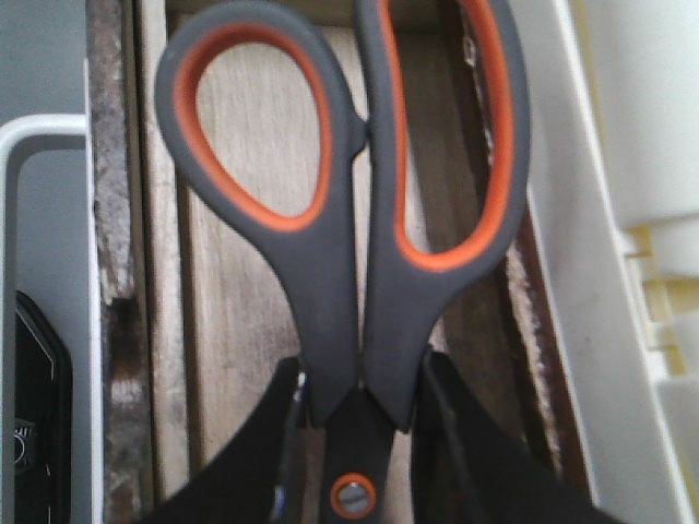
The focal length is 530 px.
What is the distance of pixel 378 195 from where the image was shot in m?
0.11

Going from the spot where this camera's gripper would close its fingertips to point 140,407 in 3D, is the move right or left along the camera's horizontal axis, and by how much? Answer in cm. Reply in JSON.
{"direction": "left", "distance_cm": 5.7}

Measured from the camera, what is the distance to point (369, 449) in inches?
4.86

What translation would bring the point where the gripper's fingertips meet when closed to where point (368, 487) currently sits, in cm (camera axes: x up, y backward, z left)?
(-2.3, -0.6, -0.3)

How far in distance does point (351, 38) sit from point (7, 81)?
0.93m

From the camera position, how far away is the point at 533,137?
146 millimetres

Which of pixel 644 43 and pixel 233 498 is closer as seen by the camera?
pixel 233 498

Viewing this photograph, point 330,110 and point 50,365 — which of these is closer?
point 330,110

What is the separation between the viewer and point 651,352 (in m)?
0.12

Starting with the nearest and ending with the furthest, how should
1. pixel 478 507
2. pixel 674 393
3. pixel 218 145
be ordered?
pixel 478 507 < pixel 674 393 < pixel 218 145

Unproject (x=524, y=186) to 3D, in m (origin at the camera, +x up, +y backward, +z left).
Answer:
(0.014, -0.113, -0.036)

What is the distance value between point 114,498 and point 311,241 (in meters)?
0.07

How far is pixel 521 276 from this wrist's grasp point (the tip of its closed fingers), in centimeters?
6.1

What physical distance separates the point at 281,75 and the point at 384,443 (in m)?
0.17

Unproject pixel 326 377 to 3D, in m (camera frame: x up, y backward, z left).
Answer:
(-0.027, -0.116, 0.006)

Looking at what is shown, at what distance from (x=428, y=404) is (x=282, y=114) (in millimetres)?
167

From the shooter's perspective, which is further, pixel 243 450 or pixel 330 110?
pixel 330 110

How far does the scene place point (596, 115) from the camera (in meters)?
0.13

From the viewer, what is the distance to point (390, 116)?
0.352 feet

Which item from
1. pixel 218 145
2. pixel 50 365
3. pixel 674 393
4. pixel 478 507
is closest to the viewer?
pixel 478 507

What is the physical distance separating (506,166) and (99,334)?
0.373 feet

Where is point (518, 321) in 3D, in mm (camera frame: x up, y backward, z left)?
(-19, -147, -45)

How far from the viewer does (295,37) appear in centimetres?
10.6

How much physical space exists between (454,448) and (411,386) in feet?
0.12

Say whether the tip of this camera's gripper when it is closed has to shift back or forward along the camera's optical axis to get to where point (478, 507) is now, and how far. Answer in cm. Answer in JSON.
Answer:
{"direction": "back", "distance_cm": 5.3}

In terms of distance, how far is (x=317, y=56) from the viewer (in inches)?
4.18

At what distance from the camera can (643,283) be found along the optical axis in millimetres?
122
